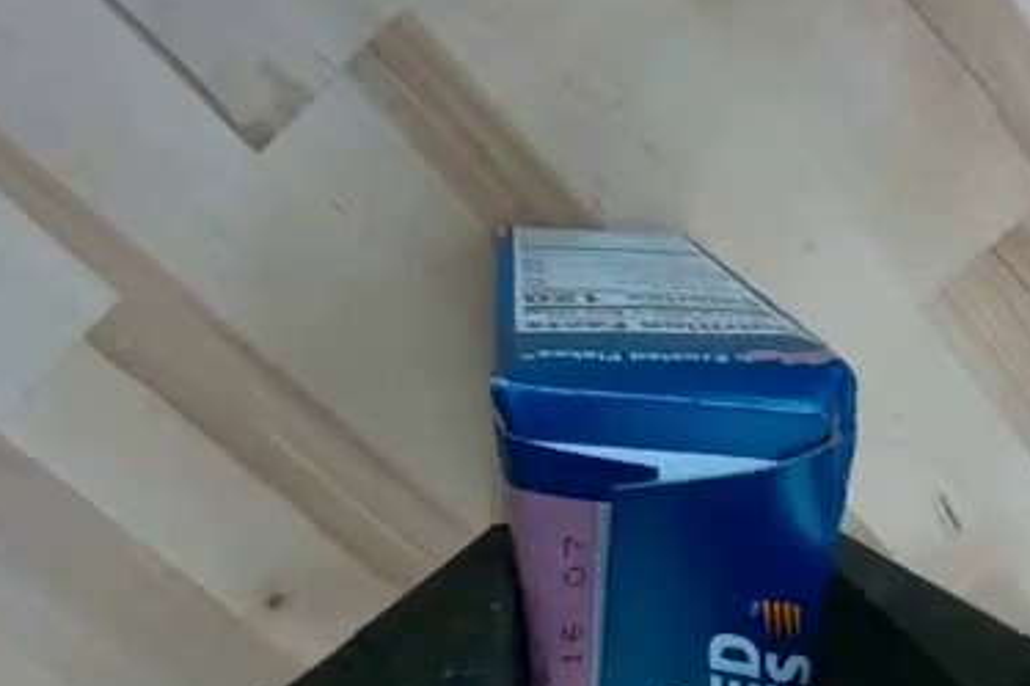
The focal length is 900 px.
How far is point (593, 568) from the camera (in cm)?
8.7
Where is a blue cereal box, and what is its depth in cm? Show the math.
Pixel: (676, 400)
Edges: (521, 574), (830, 574)
Size in the image = 830 - 521 = 309 px
Real size: about 3.1 cm
Distance from the camera = focal length * real size / size in the image = 900 * 3.1 / 309 = 9.0 cm
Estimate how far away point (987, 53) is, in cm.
19.8
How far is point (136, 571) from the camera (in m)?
0.216
